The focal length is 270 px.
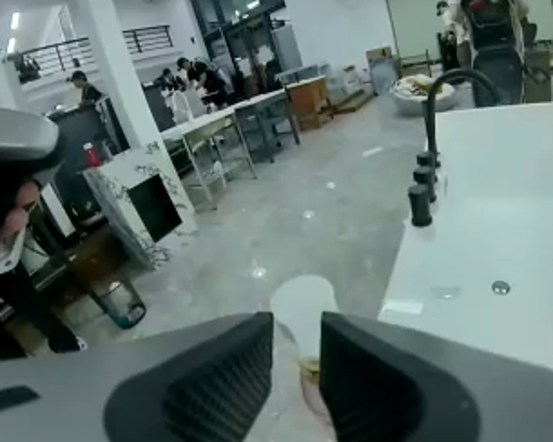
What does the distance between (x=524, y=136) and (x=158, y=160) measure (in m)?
2.257

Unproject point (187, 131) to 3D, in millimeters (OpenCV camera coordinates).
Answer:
(-819, -798, 2351)

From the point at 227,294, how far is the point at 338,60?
599.0cm

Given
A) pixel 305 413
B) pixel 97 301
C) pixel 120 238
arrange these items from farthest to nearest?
pixel 120 238, pixel 97 301, pixel 305 413

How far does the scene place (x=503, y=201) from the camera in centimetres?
110.3

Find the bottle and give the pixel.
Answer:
(303,305)

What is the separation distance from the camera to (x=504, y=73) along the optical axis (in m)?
1.085

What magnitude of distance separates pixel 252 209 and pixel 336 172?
0.827m

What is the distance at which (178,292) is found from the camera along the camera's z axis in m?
1.669

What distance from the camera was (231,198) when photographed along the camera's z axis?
2710mm

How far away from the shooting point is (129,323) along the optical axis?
1511 mm

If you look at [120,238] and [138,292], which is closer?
[138,292]

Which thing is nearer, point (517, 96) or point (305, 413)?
point (305, 413)

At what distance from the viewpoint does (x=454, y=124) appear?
1.129m

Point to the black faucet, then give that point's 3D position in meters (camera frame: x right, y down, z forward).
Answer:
(430, 151), at (0.454, -0.197, 0.717)

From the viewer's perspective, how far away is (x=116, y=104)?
6.874ft

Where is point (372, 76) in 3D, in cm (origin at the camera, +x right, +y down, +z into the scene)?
(210.8, -313.5, 525.8)

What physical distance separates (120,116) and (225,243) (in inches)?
58.75

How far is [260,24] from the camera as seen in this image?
17.275ft
